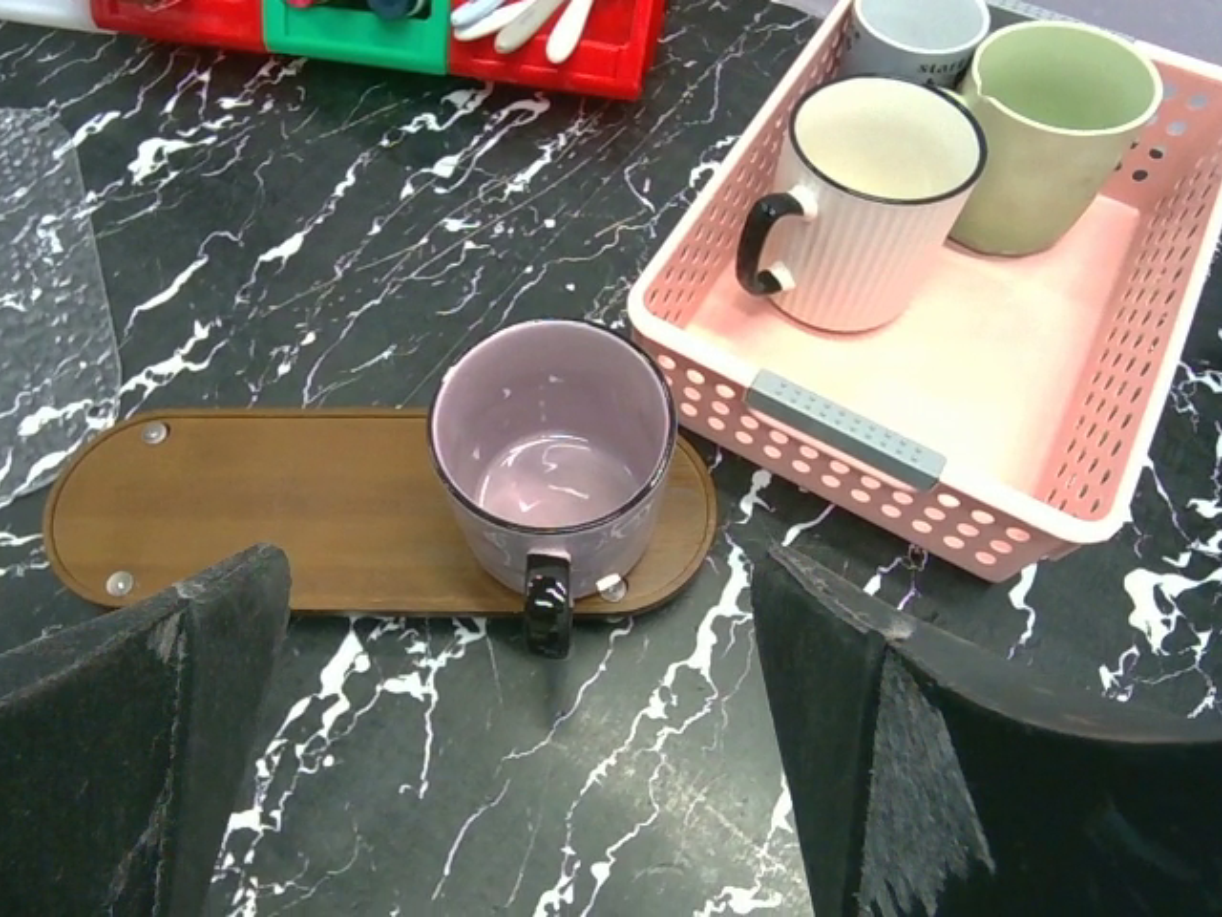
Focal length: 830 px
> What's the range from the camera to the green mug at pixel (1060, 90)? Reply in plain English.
The z-distance from the camera to the green mug at pixel (1060, 90) is 42.2 cm.
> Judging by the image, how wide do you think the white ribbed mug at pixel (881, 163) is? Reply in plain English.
The estimated width of the white ribbed mug at pixel (881, 163) is 8.7 cm.
